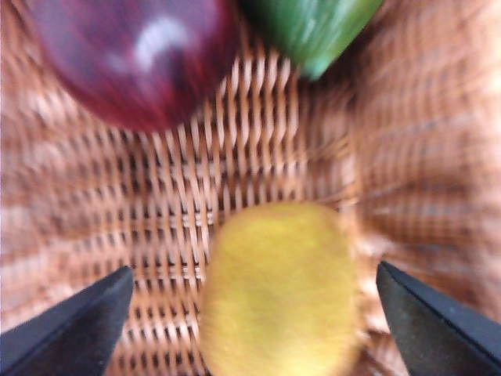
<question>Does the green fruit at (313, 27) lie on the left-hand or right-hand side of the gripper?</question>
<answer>right</answer>
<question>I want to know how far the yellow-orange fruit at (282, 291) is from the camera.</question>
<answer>10.7 centimetres</answer>
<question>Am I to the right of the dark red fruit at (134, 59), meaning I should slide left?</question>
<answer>yes</answer>
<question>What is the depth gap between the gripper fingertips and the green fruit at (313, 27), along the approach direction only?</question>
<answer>1.2 centimetres</answer>
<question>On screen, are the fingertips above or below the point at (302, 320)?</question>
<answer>above</answer>
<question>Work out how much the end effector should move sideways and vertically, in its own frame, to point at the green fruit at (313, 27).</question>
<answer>right by 1.6 centimetres / up by 7.9 centimetres</answer>
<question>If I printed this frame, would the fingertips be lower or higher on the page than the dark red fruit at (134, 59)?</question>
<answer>lower</answer>
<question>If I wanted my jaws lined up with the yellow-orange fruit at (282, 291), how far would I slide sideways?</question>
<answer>right by 0.7 centimetres</answer>
